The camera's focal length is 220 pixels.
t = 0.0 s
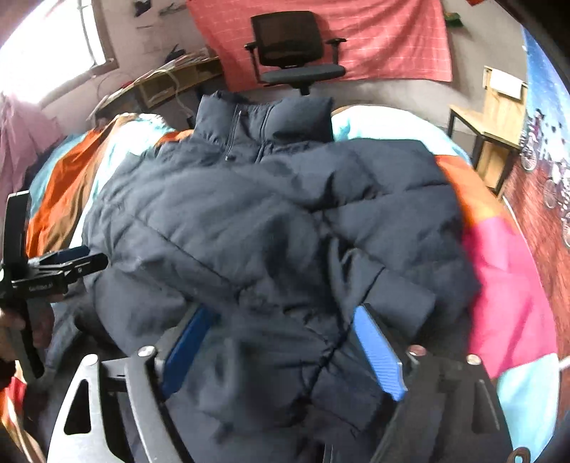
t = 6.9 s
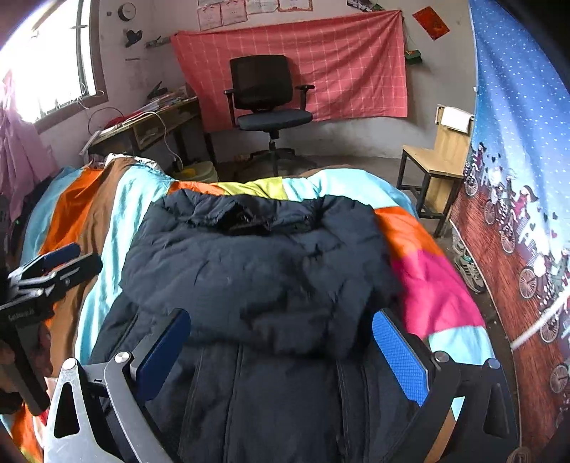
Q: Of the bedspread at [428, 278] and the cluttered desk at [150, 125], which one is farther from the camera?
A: The cluttered desk is more distant.
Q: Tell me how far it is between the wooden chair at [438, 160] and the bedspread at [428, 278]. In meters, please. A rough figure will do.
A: About 0.93 m, straight-line.
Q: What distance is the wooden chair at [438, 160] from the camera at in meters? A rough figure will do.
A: Close to 0.87 m.
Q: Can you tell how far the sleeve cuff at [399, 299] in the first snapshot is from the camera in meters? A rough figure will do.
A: 0.10 m or so.
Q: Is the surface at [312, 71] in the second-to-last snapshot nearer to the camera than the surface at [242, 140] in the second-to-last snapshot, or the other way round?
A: The surface at [242, 140] in the second-to-last snapshot, by the look of it.
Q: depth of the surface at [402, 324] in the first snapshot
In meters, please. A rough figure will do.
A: Roughly 0.10 m.
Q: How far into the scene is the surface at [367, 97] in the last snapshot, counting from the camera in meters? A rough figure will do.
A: About 1.45 m.
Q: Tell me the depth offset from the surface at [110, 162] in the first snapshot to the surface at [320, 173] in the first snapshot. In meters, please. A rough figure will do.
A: -0.21 m.
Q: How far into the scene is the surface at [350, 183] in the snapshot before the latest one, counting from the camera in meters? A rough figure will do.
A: About 0.17 m from the camera.
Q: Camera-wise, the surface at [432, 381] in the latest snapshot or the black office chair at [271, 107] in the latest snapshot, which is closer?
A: The surface at [432, 381] in the latest snapshot is nearer the lens.
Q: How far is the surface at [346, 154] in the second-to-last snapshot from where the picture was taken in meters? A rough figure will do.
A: 0.19 m or so.
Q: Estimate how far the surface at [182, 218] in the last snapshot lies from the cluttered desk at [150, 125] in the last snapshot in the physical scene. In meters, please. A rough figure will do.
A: I get 0.86 m.
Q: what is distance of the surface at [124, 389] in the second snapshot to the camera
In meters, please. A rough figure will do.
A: Looks like 0.05 m.
